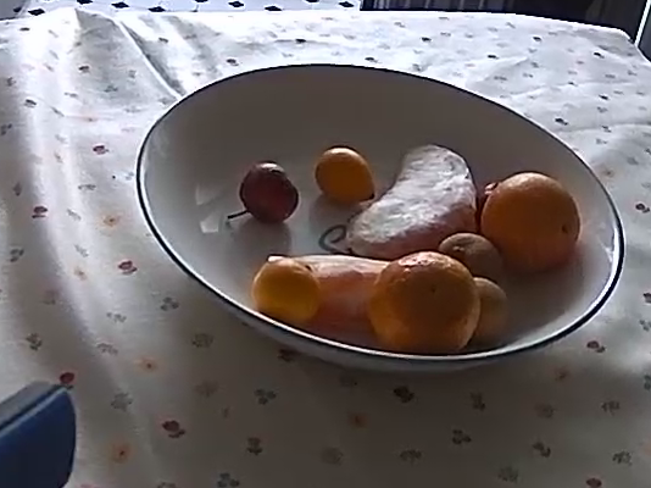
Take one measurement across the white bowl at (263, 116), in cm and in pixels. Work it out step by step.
Physical size ≈ 20.3 cm
Edge pixels: (138, 172), (621, 269)
Size in pixels = √((621 - 138)² + (269 - 172)²) = 493 px
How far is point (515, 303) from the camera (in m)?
0.37
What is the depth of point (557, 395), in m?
0.35
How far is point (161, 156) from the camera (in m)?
0.38
